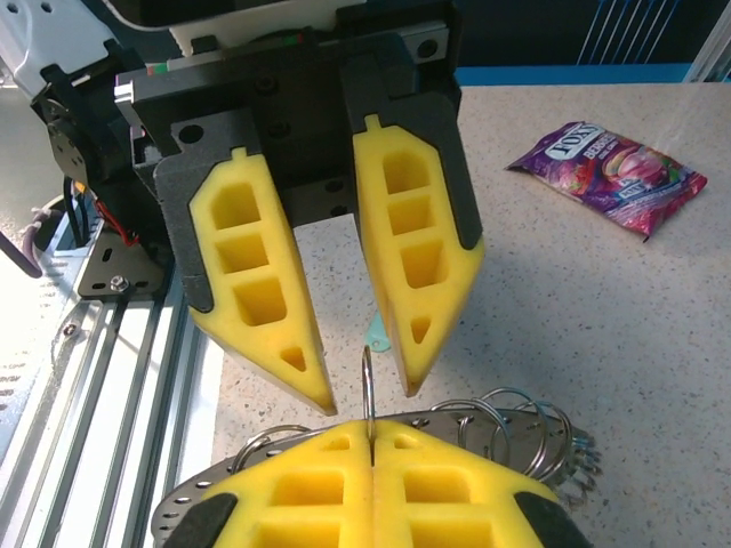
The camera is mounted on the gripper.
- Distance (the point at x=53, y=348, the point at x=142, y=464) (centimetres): 12.4
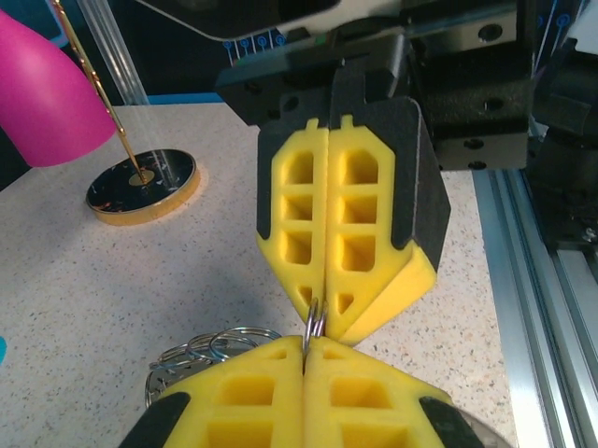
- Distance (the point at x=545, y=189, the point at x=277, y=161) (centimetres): 39.1
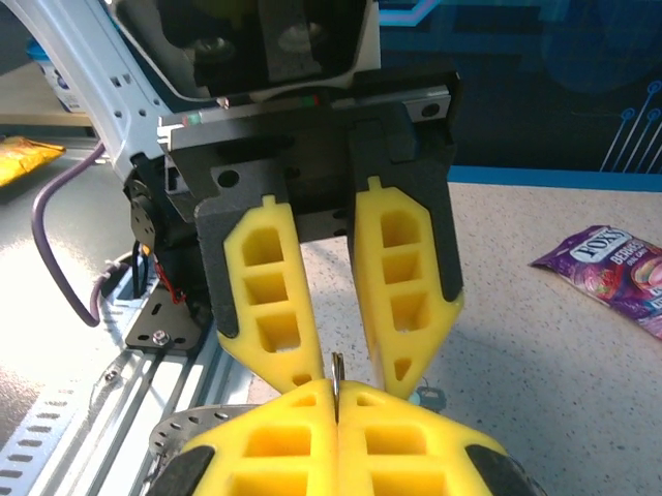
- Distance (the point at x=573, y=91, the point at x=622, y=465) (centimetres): 50.5
